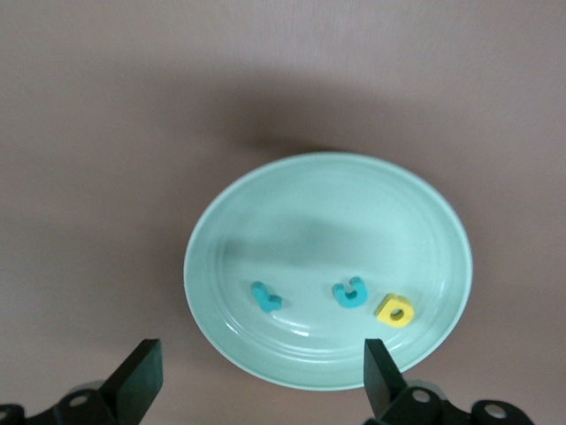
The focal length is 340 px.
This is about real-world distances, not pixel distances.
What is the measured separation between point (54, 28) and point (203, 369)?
0.282 meters

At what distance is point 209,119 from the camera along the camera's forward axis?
0.218m

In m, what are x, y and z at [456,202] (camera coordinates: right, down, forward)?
(0.118, -0.010, 0.236)

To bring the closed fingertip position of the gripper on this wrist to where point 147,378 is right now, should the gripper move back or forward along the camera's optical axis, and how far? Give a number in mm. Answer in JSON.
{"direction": "back", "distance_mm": 30}

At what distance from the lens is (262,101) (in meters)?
0.212

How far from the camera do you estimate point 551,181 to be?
22.8 cm

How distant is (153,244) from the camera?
25.9cm

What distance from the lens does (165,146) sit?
0.226m

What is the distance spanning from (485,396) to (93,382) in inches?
14.13

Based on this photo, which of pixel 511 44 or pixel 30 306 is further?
pixel 30 306

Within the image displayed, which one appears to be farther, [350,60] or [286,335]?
[286,335]

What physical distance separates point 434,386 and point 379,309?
0.114 metres

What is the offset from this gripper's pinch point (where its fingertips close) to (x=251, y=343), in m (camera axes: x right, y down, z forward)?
(-0.018, 0.042, 0.114)

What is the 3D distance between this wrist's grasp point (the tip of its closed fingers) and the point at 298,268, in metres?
0.098

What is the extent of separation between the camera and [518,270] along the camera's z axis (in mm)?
257

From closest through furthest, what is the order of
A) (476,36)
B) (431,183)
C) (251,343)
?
(476,36) < (431,183) < (251,343)

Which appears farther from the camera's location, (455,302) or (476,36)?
(455,302)

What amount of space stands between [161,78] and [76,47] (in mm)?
52

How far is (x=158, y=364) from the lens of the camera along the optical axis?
148 mm

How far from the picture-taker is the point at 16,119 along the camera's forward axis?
0.728 ft

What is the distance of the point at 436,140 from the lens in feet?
0.717

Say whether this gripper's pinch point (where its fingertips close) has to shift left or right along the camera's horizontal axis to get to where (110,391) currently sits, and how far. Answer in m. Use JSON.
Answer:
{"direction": "left", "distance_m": 0.048}

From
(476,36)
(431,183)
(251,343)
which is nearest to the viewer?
(476,36)

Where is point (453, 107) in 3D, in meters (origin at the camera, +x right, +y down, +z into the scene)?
(0.103, -0.067, 0.210)

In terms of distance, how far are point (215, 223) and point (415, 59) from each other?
15.9 centimetres

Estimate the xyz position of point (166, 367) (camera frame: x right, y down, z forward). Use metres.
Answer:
(-0.110, 0.139, 0.314)

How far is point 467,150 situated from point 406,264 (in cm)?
8.9
